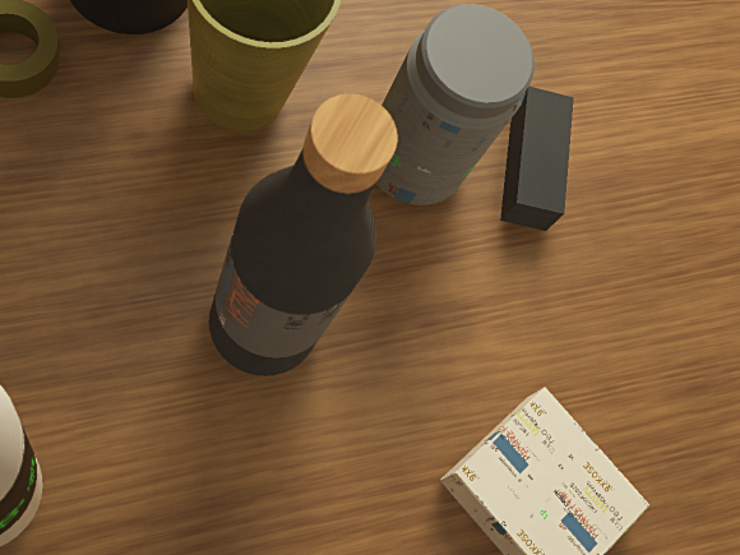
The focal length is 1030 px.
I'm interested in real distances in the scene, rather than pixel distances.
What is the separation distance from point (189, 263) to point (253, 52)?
0.422ft

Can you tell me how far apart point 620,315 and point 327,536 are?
0.720 feet

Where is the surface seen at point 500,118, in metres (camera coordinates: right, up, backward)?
(0.065, 0.080, -0.516)

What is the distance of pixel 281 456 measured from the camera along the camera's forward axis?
543mm

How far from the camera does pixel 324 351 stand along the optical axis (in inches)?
22.33

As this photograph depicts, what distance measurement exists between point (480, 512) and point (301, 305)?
17.4 cm

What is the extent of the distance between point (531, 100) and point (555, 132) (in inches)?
0.95

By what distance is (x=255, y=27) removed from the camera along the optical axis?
590 millimetres

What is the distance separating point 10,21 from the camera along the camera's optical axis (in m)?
0.575

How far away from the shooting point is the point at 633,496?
1.810 ft

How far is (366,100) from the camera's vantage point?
14.06 inches

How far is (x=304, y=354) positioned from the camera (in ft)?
1.755

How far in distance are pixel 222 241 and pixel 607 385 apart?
0.236 m

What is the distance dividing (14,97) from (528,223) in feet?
0.994

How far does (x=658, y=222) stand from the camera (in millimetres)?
643

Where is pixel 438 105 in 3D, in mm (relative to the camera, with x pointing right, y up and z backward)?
(34, 85, -508)

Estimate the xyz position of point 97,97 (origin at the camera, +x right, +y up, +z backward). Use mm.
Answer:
(-154, 102, -584)

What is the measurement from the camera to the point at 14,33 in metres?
0.585
